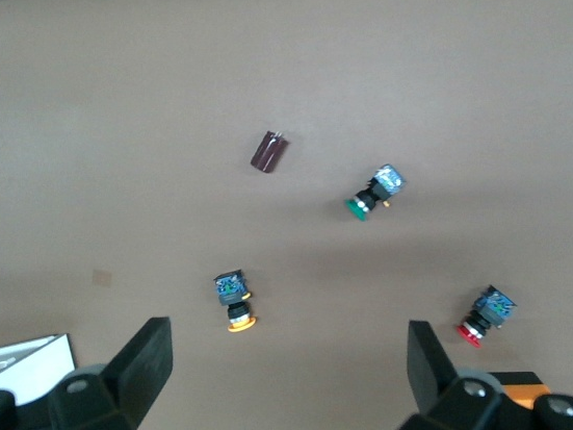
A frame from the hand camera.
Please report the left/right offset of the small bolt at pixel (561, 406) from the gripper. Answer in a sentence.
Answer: In the left-right direction, the small bolt at pixel (561, 406) is displaced from the claw by 2.7 inches to the right.
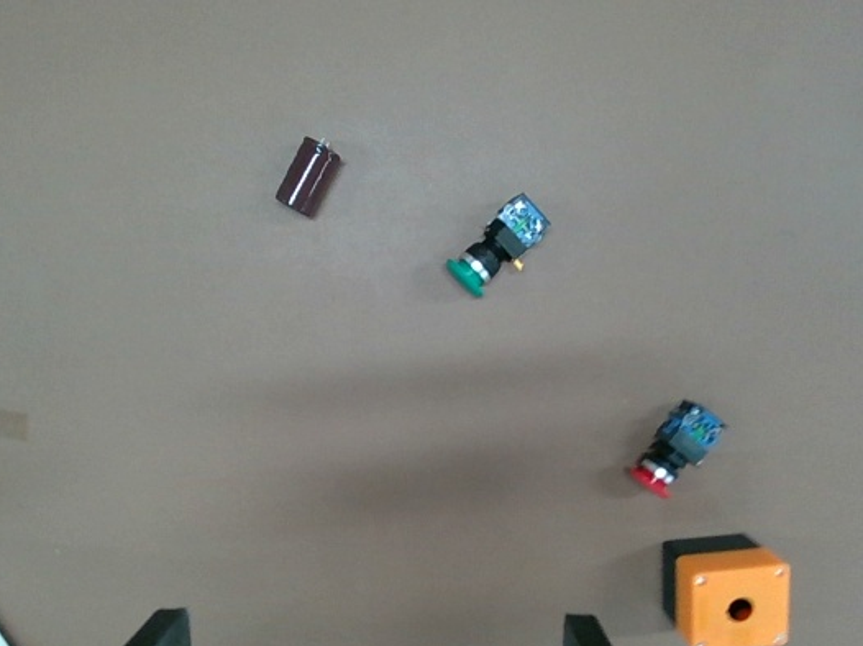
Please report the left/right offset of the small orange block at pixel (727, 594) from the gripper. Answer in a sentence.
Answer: In the left-right direction, the small orange block at pixel (727, 594) is displaced from the claw by 10.0 inches to the right.
